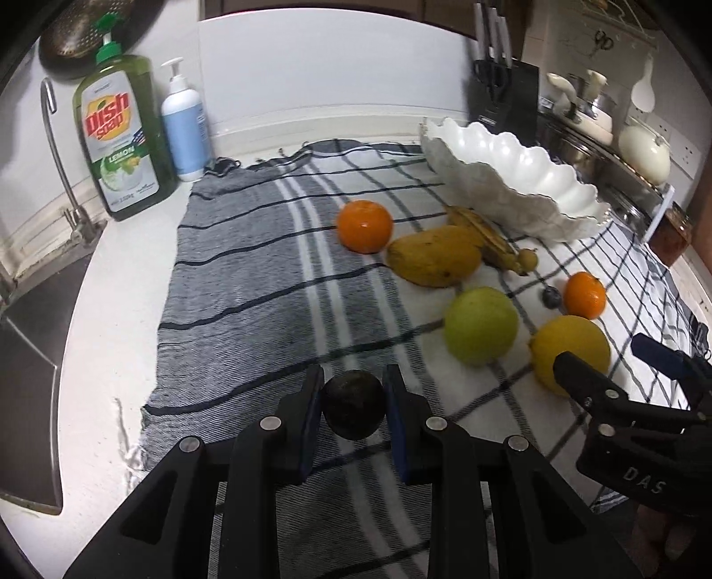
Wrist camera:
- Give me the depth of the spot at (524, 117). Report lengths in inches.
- 15 in
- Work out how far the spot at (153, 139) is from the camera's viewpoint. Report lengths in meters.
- 0.22 m
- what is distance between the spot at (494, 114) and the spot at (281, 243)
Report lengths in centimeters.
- 49 cm
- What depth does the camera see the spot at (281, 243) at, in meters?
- 0.23 m
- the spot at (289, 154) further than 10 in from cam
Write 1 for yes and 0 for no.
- 1
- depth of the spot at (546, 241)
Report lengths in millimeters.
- 267 mm
